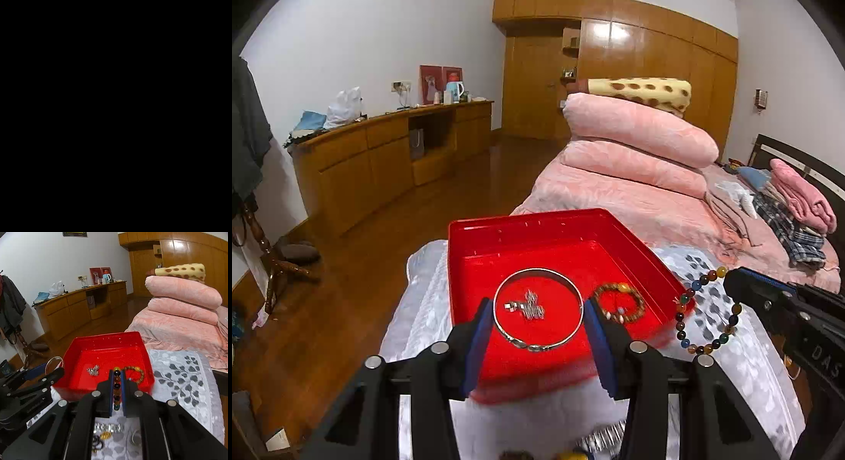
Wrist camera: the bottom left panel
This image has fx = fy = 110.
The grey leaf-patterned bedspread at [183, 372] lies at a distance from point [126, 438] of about 24.5 cm.
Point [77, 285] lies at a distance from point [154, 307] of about 177.9 cm.
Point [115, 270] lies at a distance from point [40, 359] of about 291.4 cm.
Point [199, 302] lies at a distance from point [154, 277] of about 40.0 cm.
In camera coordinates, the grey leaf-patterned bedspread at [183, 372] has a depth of 27.3 cm.
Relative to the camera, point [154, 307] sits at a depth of 80.2 cm.
